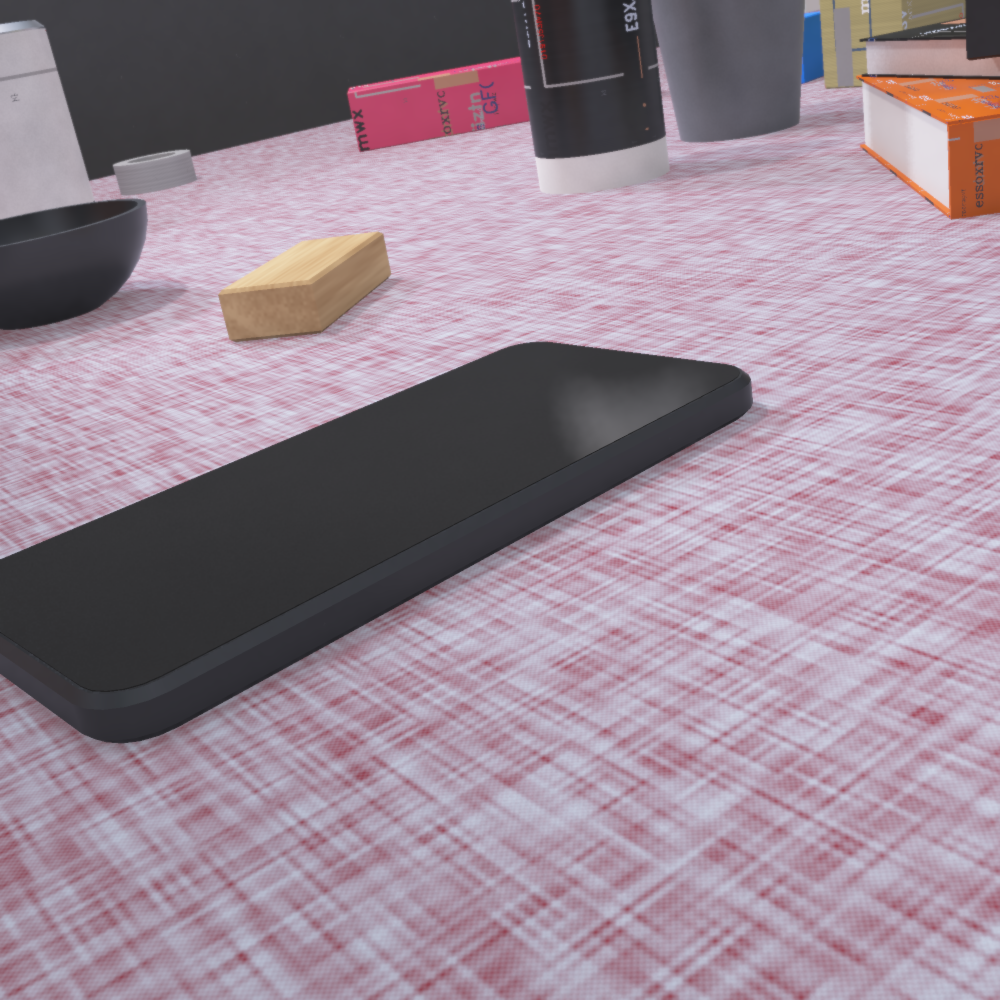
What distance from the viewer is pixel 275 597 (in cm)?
18.7

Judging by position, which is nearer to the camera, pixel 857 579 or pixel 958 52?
pixel 857 579

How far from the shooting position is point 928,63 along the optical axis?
0.459 metres

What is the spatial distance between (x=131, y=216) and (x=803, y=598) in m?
0.343

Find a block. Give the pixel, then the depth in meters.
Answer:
(305, 287), 0.365 meters

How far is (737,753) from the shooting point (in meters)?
0.146

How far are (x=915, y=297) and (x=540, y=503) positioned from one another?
142 millimetres

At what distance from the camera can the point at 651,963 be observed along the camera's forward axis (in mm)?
118

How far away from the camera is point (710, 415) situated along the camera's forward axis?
23.8 cm

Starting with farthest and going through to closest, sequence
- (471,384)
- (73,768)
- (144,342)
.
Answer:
(144,342), (471,384), (73,768)

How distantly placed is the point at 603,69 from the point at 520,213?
6.7 centimetres

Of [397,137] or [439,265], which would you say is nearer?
[439,265]

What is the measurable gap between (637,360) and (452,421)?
0.148ft

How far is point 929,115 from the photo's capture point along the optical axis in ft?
1.259

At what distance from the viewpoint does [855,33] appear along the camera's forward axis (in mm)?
686

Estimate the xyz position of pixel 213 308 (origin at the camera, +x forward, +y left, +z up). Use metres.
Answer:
(0.431, 0.100, 0.067)

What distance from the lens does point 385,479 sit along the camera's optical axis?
0.225m

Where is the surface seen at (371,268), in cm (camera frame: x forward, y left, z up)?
(41.1, 4.3, 7.7)
